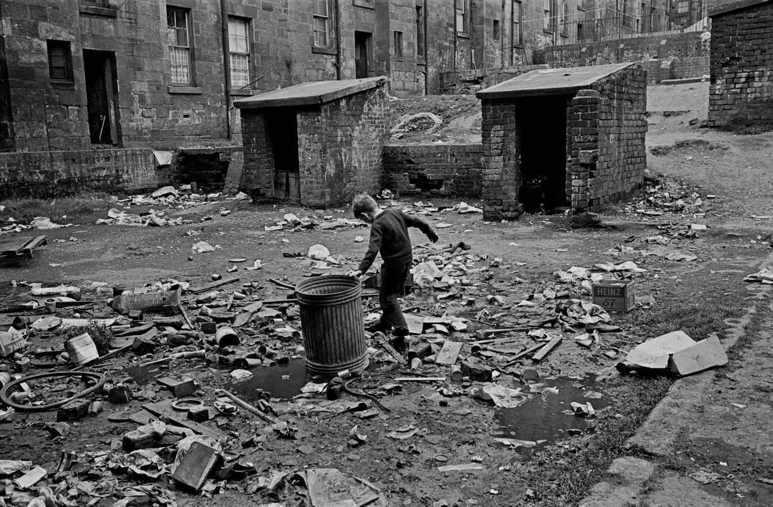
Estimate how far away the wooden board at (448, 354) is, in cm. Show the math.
Edge pixels: (453, 341), (444, 365)
Physical size: about 24.7 cm
Apparent size = sqrt((453 - 444)^2 + (365 - 341)^2) = 26 px
Focal length: about 650 px
Depth = focal length * physical size / apparent size = 650 * 24.7 / 26 = 617.5 cm
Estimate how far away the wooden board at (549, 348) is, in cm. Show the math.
Edge pixels: (533, 361), (561, 335)
Physical size: about 37.0 cm
Apparent size = sqrt((561 - 533)^2 + (361 - 335)^2) = 38 px
Depth = focal length * physical size / apparent size = 650 * 37.0 / 38 = 632.9 cm
